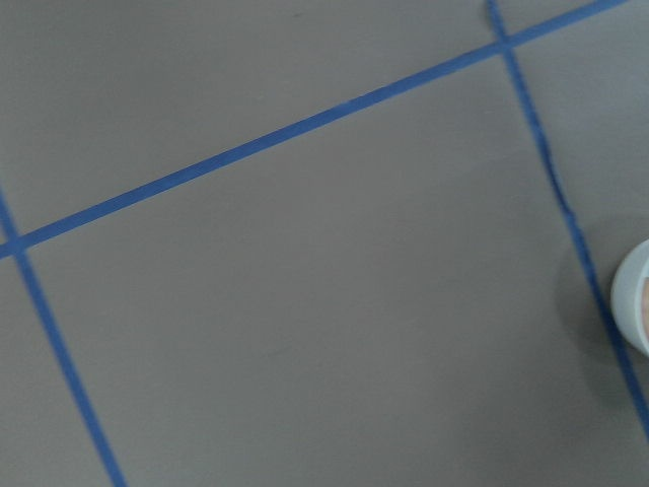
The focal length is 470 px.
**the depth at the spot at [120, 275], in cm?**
35.4cm from the camera.

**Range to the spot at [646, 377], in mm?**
381mm.

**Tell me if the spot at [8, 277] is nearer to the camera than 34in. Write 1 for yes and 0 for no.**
1

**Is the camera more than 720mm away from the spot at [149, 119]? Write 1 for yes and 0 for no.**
0

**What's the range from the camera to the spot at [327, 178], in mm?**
Depth: 361mm.

